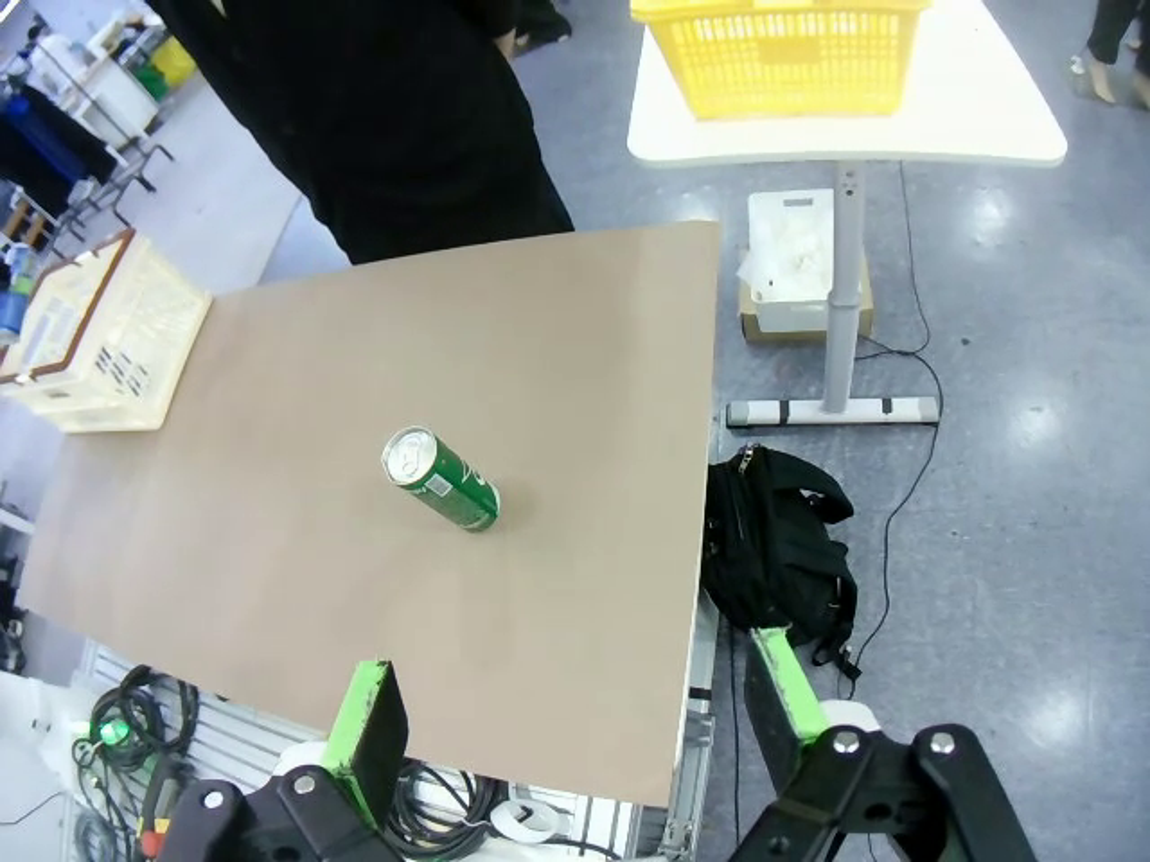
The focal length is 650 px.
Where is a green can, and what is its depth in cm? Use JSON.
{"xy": [421, 466], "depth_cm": 51.8}
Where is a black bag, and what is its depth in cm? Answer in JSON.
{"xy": [777, 573], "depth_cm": 104.9}
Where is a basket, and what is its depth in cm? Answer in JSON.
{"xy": [751, 58], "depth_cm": 66.4}
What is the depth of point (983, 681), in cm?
112.9
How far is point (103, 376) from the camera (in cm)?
76.5
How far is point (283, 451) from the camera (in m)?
0.76
